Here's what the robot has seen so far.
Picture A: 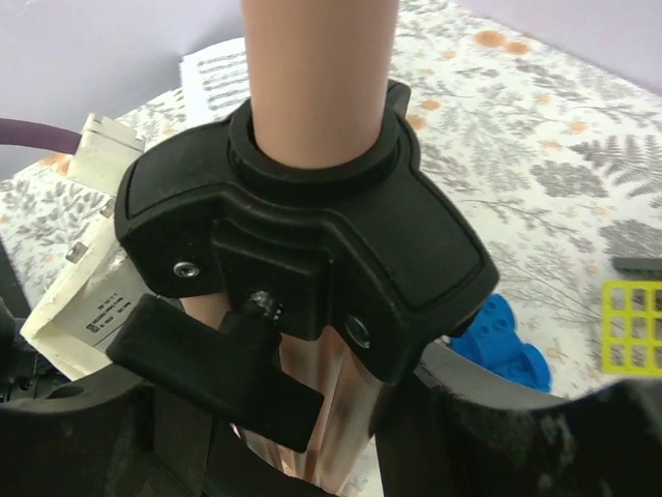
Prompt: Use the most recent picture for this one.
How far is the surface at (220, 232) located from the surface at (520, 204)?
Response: 0.450 meters.

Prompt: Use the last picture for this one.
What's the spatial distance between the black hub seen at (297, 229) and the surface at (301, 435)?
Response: 0.035 meters.

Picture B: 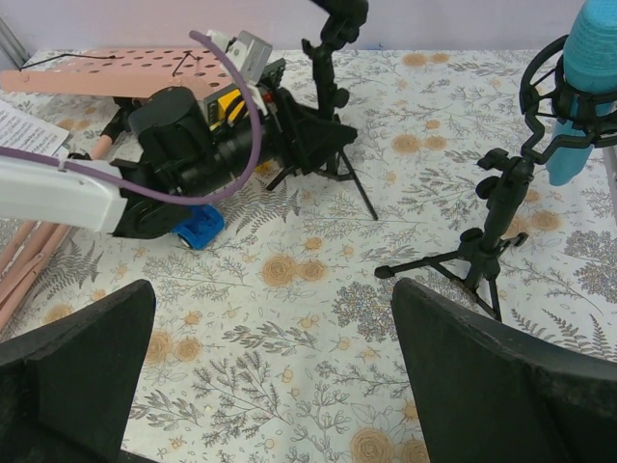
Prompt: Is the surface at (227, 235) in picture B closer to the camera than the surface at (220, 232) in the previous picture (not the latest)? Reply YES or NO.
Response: NO.

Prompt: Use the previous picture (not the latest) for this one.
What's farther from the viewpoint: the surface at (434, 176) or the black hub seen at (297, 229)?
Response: The surface at (434, 176).

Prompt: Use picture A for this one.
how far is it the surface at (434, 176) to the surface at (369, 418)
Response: 0.423 meters.

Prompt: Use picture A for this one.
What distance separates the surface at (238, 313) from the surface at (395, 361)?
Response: 0.029 meters.

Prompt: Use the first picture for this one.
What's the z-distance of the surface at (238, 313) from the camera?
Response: 0.080 meters.

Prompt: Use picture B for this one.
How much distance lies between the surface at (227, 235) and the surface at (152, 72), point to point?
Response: 0.369 meters.

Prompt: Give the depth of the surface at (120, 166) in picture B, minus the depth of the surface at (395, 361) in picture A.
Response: 0.345 meters.

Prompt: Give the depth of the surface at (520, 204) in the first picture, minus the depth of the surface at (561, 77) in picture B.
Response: 0.165 meters.

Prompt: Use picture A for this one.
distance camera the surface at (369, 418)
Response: 0.107 meters.

